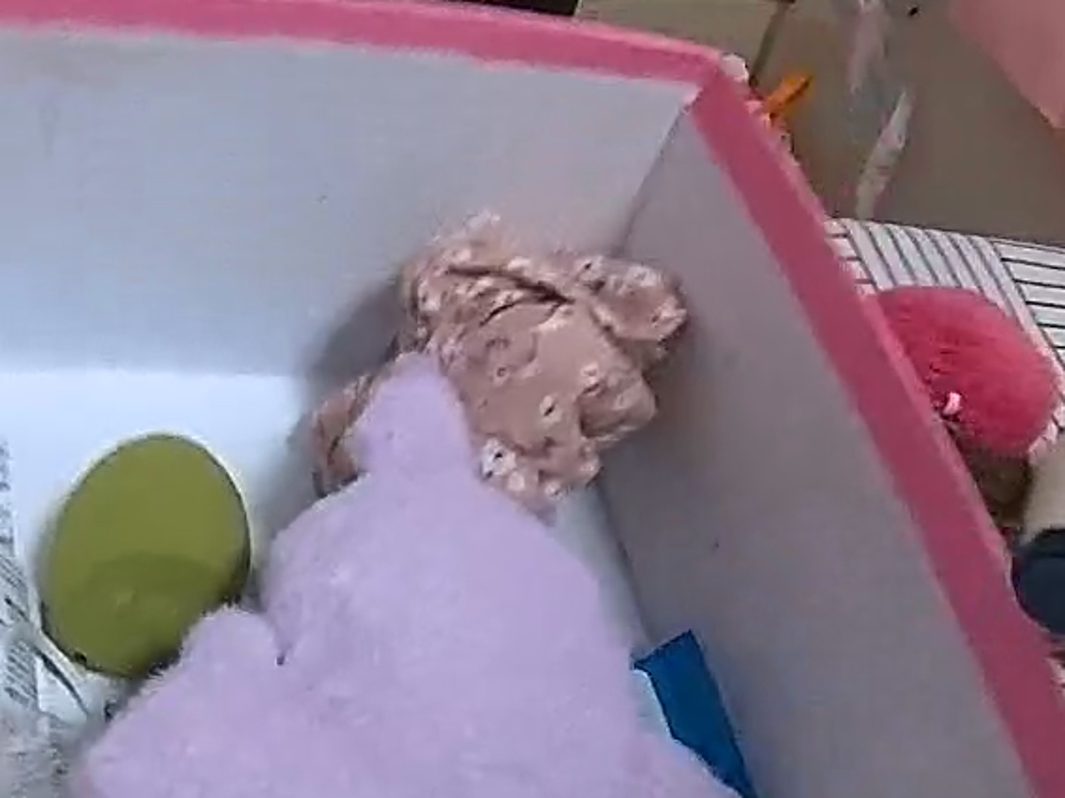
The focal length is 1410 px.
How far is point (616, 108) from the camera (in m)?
0.291
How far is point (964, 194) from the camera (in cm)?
119.6
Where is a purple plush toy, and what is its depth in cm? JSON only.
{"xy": [409, 695], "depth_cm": 23.4}
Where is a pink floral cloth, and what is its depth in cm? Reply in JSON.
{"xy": [540, 337], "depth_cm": 26.3}
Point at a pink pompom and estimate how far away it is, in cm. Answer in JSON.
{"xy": [954, 356], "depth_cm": 37.5}
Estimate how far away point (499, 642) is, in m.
0.242
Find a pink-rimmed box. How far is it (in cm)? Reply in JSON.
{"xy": [183, 8], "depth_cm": 25.4}
